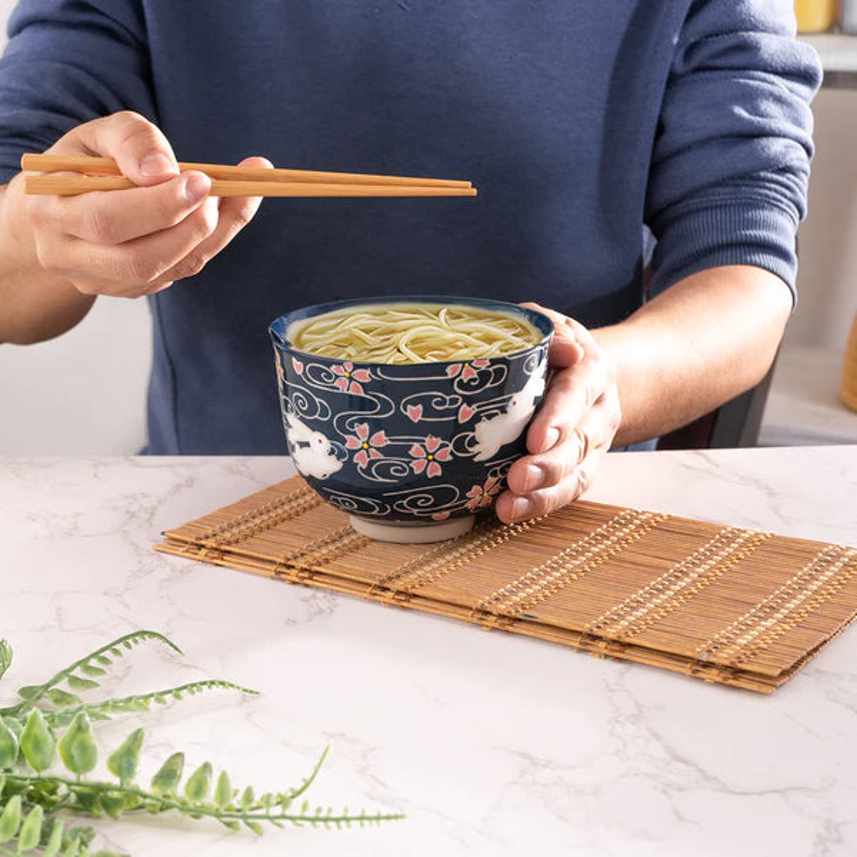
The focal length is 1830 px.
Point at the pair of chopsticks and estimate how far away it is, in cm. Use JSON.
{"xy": [227, 180], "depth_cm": 84.6}
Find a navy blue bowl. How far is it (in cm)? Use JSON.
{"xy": [407, 427], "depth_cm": 80.6}
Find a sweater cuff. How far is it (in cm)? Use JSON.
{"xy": [727, 242], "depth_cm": 119.1}
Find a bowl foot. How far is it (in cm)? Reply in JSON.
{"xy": [412, 530], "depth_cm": 84.4}
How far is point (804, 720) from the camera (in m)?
0.702
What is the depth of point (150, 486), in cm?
93.2
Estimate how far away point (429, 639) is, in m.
0.761
